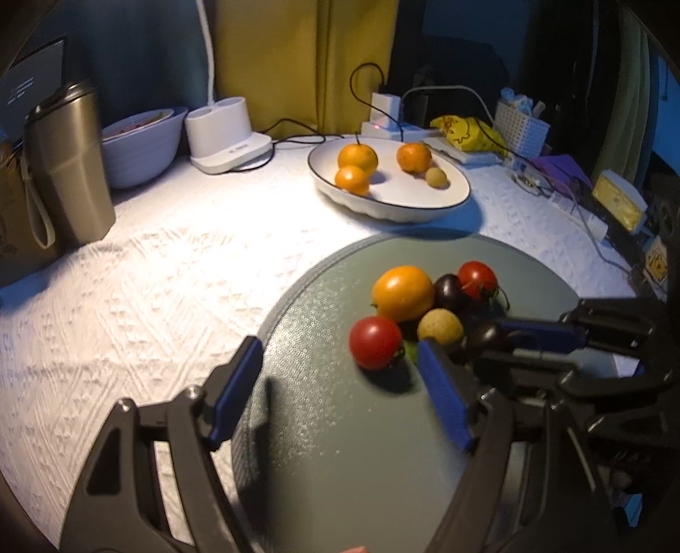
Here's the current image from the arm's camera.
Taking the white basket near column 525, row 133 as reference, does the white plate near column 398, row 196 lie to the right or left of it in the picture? left
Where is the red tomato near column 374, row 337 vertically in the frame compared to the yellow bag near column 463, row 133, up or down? down
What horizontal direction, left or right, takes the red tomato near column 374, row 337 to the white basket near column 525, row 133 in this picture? right
